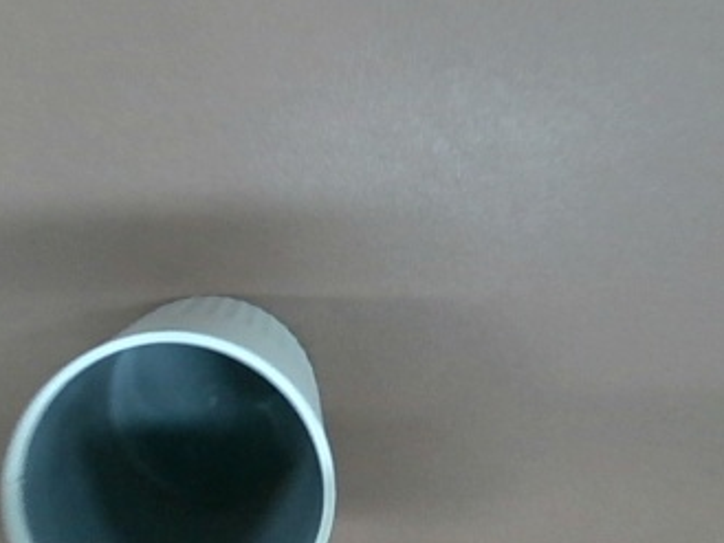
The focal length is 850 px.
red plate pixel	not in the image
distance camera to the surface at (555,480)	31.7 centimeters
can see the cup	yes
